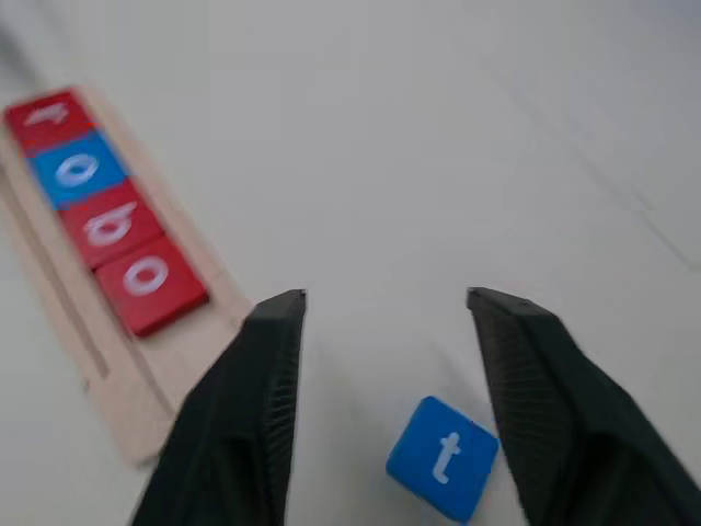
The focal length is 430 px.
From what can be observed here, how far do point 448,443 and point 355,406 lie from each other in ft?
0.108

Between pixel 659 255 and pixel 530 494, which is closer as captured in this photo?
pixel 530 494

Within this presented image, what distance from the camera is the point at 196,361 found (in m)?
0.152

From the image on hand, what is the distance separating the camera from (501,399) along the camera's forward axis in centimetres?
8.6

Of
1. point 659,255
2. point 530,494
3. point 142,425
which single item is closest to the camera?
point 530,494

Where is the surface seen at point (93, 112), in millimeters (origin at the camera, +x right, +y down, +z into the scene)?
(-118, -72, 201)

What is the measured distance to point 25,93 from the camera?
20.3 cm

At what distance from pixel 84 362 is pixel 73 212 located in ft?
0.201

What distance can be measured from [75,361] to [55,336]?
0.013m

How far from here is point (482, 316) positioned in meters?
0.098

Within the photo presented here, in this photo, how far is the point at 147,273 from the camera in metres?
0.162

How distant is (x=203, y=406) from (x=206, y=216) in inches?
5.23

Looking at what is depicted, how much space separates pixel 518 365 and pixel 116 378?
0.132 metres

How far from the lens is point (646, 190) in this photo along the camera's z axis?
0.772 feet

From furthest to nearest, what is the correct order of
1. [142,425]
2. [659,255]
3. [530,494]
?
[659,255], [142,425], [530,494]

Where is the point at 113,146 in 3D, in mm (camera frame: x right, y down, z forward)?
(-104, -53, 192)

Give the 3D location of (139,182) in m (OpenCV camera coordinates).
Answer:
(-0.088, -0.035, 0.185)

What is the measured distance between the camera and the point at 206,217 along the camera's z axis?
0.185 metres

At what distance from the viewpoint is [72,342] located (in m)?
0.154

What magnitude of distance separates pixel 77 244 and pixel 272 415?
13.8cm

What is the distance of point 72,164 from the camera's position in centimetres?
18.2

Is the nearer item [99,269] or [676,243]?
[99,269]

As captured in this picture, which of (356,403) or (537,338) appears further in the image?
(356,403)
